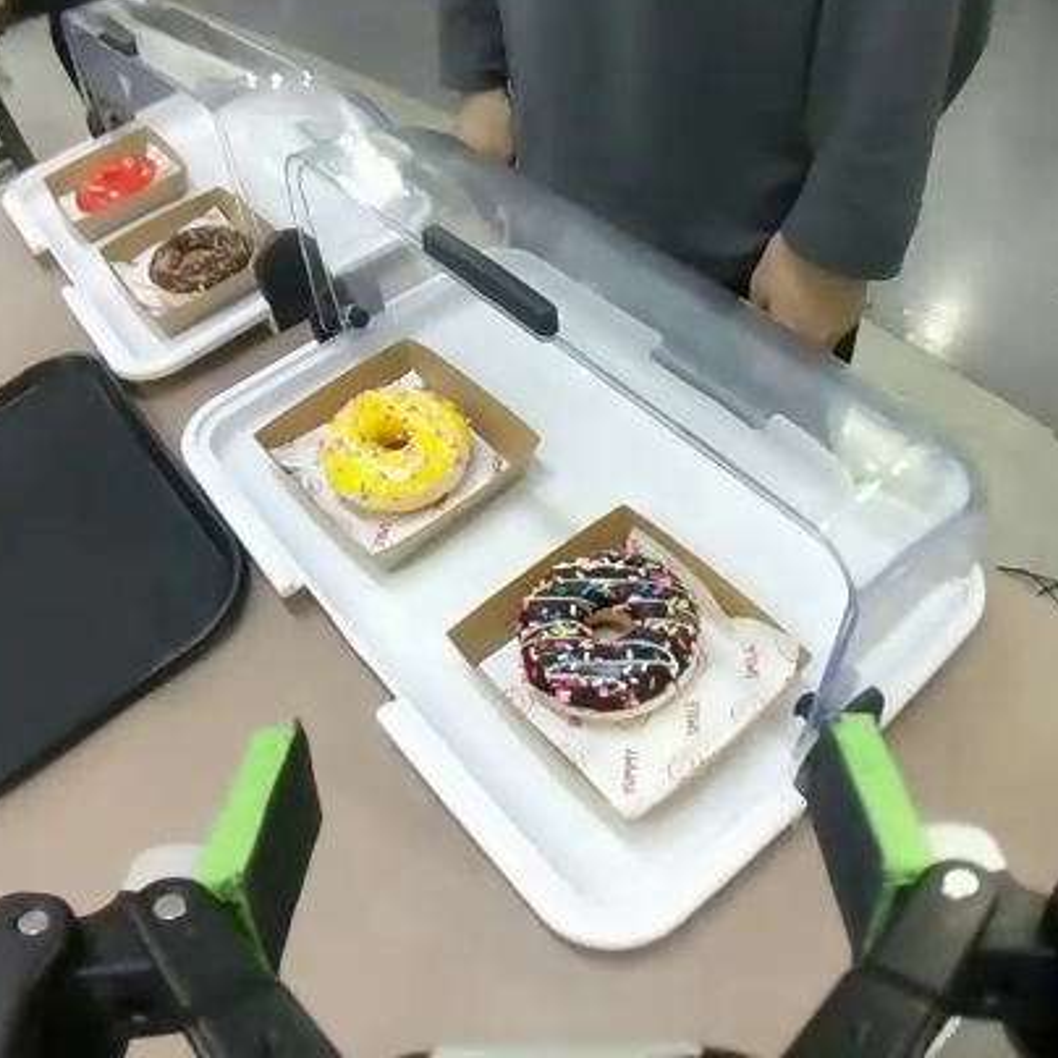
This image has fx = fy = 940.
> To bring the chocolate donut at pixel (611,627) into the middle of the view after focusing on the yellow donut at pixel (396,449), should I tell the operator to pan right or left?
right
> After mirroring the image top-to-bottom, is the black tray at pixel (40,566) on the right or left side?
left
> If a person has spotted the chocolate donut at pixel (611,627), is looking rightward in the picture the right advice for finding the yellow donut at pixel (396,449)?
no
